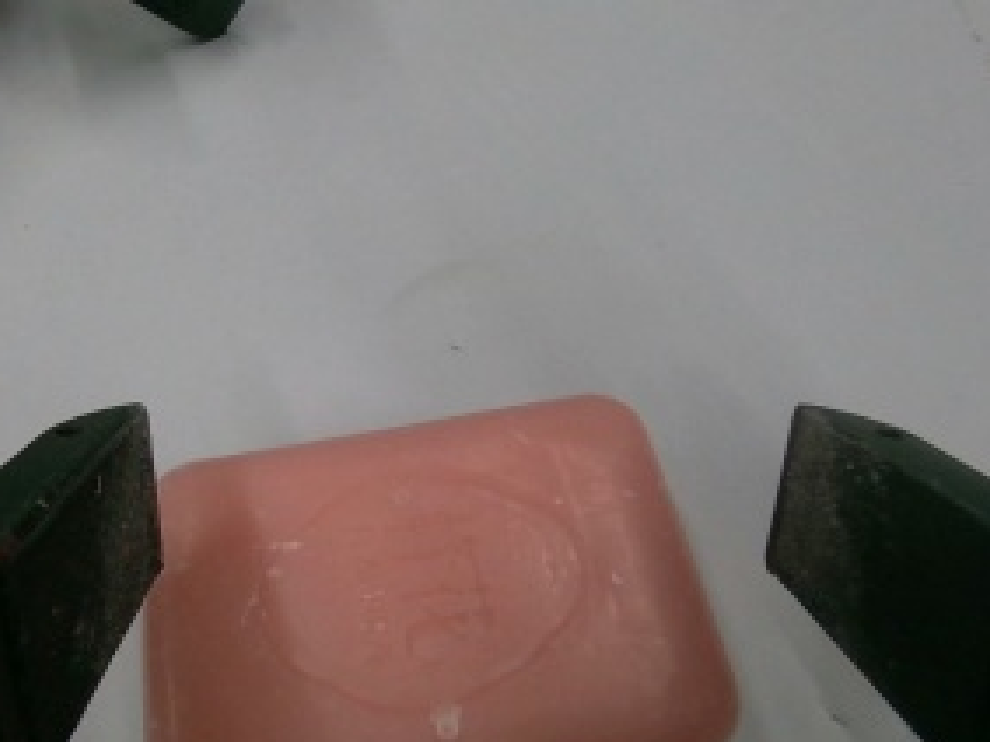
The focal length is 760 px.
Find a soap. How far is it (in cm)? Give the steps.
Pixel: (435, 645)
Edge pixels: (149, 666), (693, 571)
Size in the image = √((693 − 149)² + (666 − 571)²) = 552 px
True size ≈ 7.7 cm
Depth = focal length × true size ÷ size in the image = 760 × 7.7 ÷ 552 = 10.6 cm
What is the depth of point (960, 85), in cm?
18.7
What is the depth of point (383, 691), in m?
0.098
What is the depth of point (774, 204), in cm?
17.1
